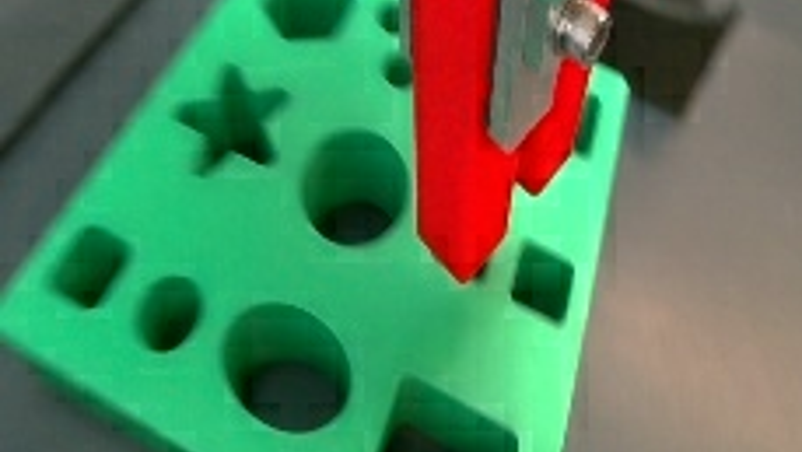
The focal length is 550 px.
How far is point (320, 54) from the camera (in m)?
0.301
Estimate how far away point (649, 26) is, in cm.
34.8
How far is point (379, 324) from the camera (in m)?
0.236
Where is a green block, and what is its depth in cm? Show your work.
Location: (243, 278)
Opposite edges: (143, 105), (573, 382)
Apparent size = √((573 − 143)² + (382 − 105)²) = 511 px
True size ≈ 22.8 cm
Distance = focal length × true size / apparent size = 550 × 22.8 / 511 = 24.5 cm
